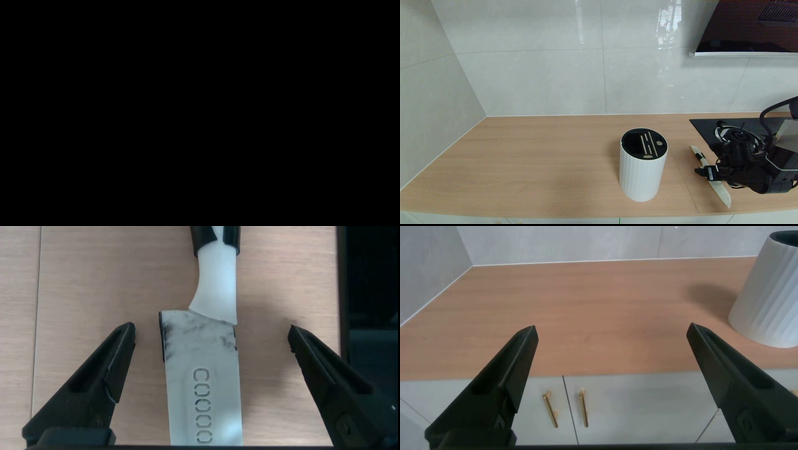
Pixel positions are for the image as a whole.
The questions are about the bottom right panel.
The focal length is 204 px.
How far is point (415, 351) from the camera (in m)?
0.449
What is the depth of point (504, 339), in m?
0.472
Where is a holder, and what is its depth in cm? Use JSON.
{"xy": [770, 294], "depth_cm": 39.4}
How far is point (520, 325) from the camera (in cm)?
51.0
